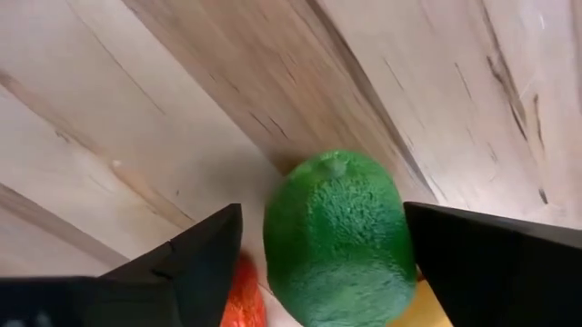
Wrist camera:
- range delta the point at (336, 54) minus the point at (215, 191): -2.8 cm
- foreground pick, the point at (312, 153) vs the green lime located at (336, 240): the green lime located at (336, 240)
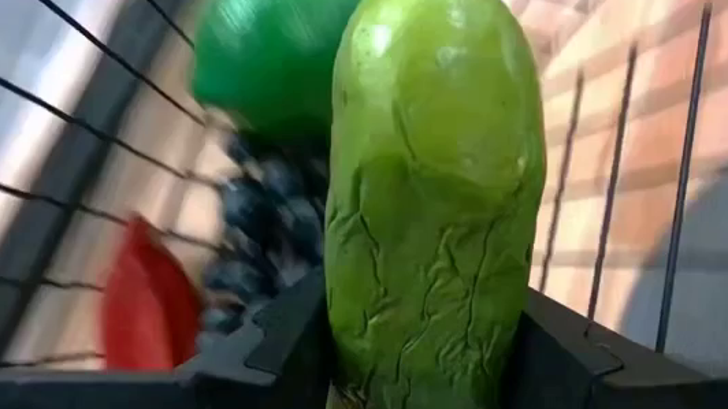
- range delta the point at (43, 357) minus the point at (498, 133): 13.5 cm
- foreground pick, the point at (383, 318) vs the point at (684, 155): the point at (383, 318)
